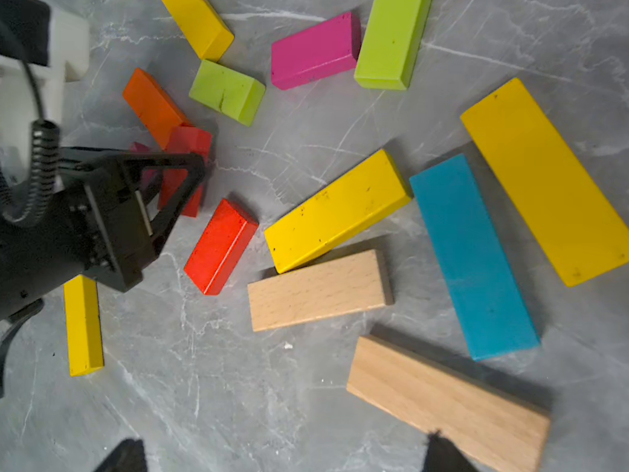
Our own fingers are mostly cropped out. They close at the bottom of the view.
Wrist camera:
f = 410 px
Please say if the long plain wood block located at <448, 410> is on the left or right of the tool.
Right.
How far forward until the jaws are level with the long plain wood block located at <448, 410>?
75 millimeters.
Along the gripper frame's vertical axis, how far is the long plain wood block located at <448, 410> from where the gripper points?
67 millimeters down.
